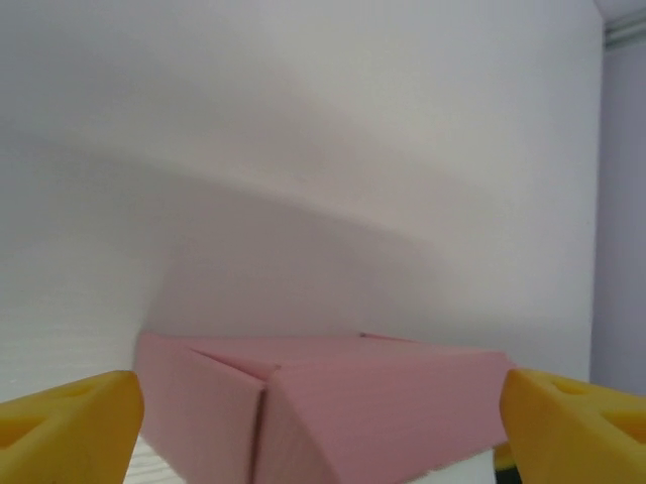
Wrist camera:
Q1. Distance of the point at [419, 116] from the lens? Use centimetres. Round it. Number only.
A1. 32

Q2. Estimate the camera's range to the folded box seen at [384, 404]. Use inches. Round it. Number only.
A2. 5

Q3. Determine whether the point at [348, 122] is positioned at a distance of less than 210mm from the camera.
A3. No.

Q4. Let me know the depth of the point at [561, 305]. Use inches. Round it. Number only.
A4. 20

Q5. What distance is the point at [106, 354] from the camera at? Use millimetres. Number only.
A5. 171

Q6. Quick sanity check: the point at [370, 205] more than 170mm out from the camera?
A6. Yes.

